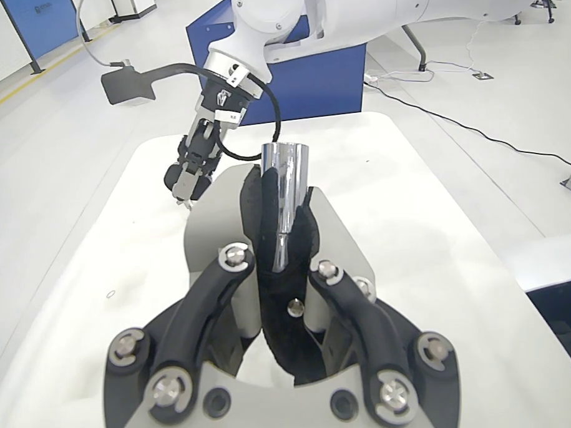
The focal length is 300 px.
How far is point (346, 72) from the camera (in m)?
0.703
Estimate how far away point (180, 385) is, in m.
0.061
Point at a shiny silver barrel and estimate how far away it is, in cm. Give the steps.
Position in the image: (287, 157)
Endpoints: (285, 143), (285, 267)
Apparent span = 267 - 143 = 124 px
Physical span ≈ 5.0 cm
Distance = focal length × physical span / apparent span = 300 × 5.0 / 124 = 12.1 cm
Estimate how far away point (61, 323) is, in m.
0.329
